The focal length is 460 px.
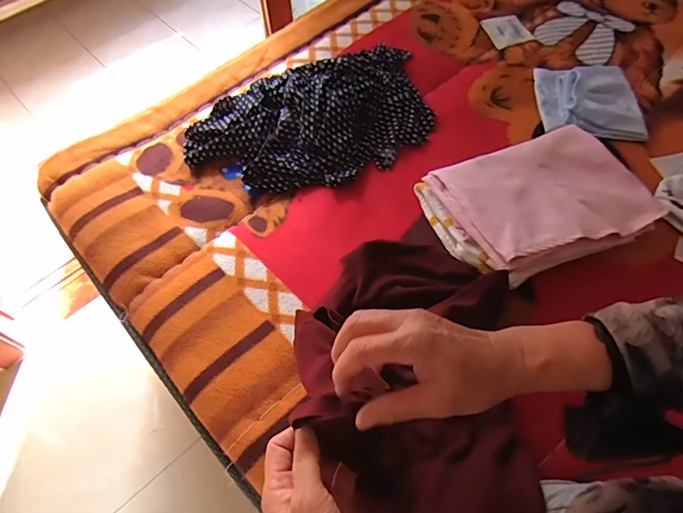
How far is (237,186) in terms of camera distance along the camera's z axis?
665 mm

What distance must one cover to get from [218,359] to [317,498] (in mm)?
279

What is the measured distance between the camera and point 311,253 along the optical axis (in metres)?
0.599

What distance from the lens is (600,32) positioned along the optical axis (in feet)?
2.645

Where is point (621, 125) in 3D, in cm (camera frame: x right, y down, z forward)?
(41.6, -19.5, 67.8)

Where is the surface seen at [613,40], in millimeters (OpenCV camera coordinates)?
(472, -375, 791)

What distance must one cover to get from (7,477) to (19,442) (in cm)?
6.7

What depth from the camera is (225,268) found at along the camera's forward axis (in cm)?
58.8

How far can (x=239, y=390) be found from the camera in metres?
0.511

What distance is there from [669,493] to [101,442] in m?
0.971

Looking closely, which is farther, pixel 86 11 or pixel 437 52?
pixel 86 11

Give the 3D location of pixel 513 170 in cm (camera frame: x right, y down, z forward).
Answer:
(23.1, -11.6, 61.3)

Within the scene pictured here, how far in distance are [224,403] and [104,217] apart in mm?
316

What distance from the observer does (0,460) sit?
93.9cm

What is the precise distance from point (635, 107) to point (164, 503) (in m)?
1.078

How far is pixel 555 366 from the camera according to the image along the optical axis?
30.0 cm

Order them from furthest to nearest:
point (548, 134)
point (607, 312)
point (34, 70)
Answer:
point (34, 70)
point (548, 134)
point (607, 312)

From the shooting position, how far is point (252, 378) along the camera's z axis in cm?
51.8

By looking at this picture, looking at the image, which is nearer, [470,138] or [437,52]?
[470,138]

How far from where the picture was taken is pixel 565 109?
0.689 metres

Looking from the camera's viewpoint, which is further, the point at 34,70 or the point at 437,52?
the point at 34,70

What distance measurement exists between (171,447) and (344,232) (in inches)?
24.78

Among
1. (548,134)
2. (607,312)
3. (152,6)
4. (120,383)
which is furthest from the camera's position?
(152,6)
